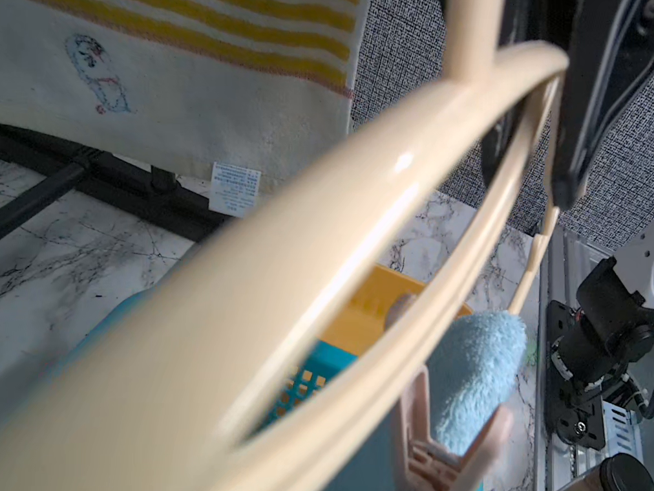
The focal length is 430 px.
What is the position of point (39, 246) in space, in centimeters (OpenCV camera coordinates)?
(-25.0, 0.4, 45.2)

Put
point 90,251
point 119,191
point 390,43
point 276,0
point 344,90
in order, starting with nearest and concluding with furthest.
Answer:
point 276,0 < point 344,90 < point 90,251 < point 119,191 < point 390,43

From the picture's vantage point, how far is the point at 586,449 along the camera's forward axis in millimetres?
410

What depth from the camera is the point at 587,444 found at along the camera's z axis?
0.407 metres

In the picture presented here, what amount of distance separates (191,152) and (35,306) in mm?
182

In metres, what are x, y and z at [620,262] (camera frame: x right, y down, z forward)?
(0.292, 0.015, 0.383)

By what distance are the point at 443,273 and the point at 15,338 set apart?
40.6 cm

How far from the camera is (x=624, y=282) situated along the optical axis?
37.7 centimetres

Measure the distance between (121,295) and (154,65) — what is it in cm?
20.1

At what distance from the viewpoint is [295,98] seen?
0.321 meters

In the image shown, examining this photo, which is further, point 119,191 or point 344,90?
point 119,191

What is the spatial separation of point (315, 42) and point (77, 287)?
294mm

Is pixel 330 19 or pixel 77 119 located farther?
pixel 77 119

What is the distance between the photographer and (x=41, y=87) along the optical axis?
0.340m

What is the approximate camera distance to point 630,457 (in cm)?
29.3

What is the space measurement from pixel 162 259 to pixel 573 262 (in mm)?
588

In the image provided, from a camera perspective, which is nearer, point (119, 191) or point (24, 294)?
point (24, 294)

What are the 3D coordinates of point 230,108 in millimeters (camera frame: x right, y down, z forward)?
(-64, -91, 341)

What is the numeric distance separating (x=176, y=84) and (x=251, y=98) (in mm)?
50

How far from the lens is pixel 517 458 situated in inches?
15.34

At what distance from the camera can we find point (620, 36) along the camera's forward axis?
8.8 centimetres

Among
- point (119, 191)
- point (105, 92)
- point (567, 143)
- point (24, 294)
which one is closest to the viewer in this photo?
point (567, 143)

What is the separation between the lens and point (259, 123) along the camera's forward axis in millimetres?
341
